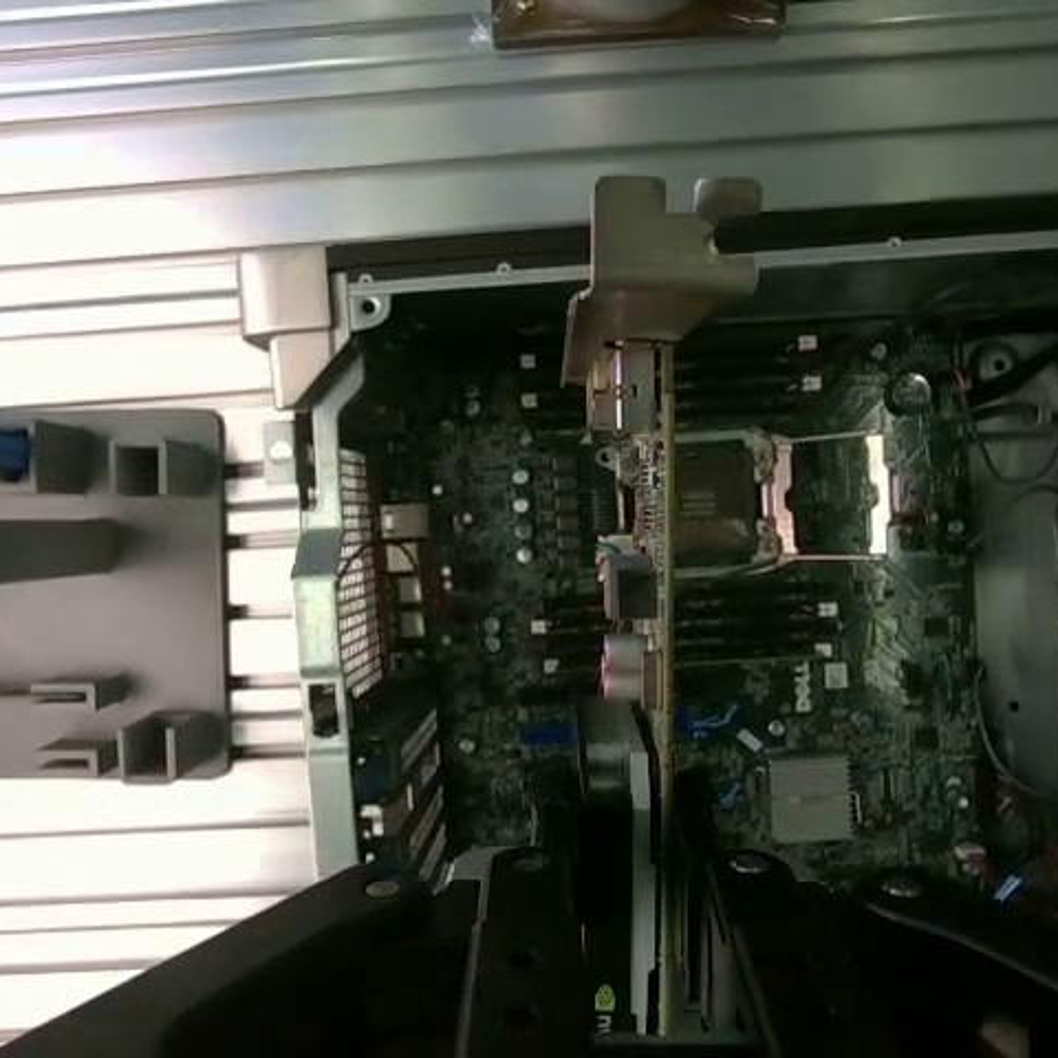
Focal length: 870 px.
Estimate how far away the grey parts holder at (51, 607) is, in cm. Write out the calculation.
Physical size: about 19.2 cm
Edges: (50, 417), (50, 774)
Apparent size = 774 - 417 = 357 px
Depth = focal length * physical size / apparent size = 870 * 19.2 / 357 = 46.8 cm
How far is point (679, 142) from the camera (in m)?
0.469
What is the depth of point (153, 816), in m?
0.492
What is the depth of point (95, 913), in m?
0.495
